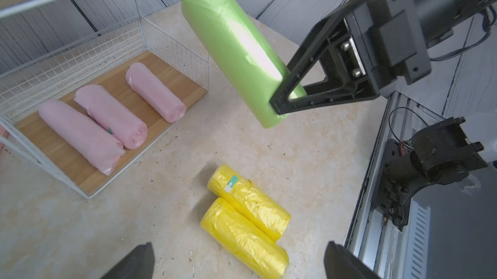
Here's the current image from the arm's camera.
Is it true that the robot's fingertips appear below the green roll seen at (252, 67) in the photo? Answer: Yes.
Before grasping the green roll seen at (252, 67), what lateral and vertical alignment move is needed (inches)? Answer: Slide 0.7 inches to the right and 2.7 inches up.
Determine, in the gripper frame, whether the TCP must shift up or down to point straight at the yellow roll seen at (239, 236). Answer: In the gripper's frame, pointing straight at the yellow roll seen at (239, 236) requires the gripper to move down.
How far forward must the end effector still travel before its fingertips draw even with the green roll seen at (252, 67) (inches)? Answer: Approx. 4.6 inches.
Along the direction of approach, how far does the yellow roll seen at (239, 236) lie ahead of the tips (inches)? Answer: Looks like 4.6 inches.
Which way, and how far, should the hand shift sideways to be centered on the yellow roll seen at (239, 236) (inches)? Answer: Should be 0.3 inches to the right.
